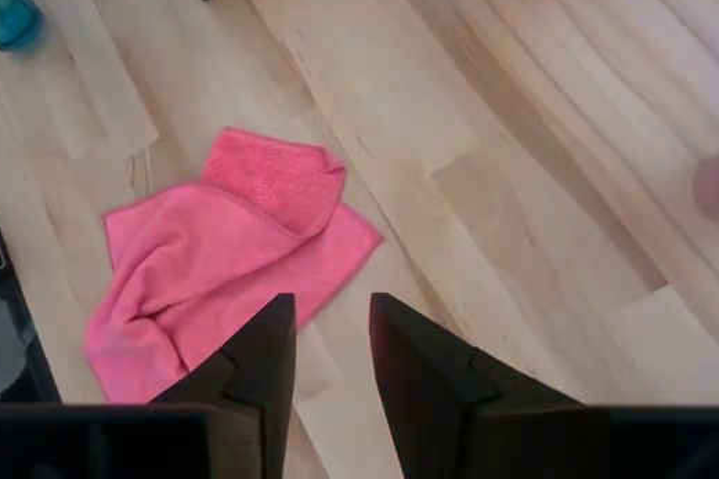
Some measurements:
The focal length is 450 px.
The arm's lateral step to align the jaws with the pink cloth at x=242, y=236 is 2.2 inches left.
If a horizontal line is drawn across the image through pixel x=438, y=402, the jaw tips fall above it.
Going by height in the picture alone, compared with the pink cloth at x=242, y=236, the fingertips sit lower.
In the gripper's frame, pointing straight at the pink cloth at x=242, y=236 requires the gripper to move down.
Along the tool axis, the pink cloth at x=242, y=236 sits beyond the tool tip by 9.6 inches.
